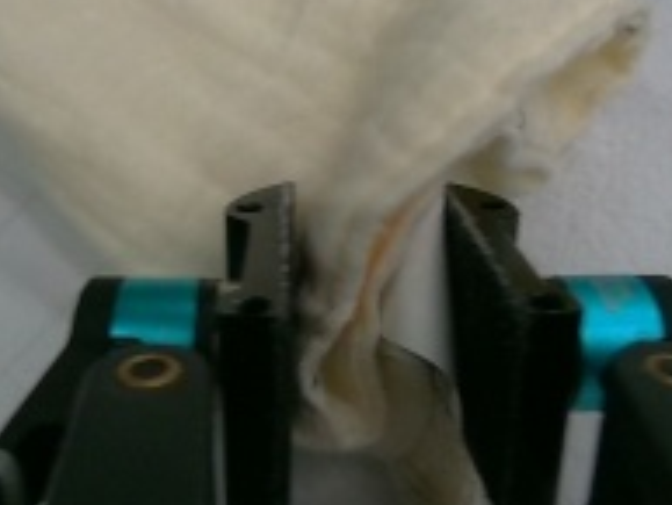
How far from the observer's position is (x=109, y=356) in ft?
0.218

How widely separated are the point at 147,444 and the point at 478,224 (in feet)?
0.152

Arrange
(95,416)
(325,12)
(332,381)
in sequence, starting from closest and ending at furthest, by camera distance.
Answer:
(95,416) → (332,381) → (325,12)

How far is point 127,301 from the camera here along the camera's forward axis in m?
0.078

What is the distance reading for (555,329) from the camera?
0.231 ft

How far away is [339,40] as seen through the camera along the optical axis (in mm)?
111

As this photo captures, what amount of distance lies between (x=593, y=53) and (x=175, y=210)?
65 millimetres

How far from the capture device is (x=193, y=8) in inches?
4.72

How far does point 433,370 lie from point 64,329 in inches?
2.30

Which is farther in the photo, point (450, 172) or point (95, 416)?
point (450, 172)

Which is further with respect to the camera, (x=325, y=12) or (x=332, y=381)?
(x=325, y=12)

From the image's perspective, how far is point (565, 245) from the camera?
4.60 inches

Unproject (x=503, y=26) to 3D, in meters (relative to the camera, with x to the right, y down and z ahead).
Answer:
(0.021, -0.029, 0.096)

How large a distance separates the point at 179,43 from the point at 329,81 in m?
0.027

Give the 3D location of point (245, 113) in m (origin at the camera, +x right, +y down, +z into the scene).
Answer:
(-0.013, -0.020, 0.108)

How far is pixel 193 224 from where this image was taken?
10.2 centimetres

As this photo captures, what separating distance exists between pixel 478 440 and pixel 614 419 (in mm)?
17

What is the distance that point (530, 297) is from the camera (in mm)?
73

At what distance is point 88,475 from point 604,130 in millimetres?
98

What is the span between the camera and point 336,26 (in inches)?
4.41

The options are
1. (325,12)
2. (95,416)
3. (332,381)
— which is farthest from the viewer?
(325,12)

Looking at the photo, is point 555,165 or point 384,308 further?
point 555,165

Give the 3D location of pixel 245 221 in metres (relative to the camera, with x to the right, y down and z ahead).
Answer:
(-0.011, -0.004, 0.087)
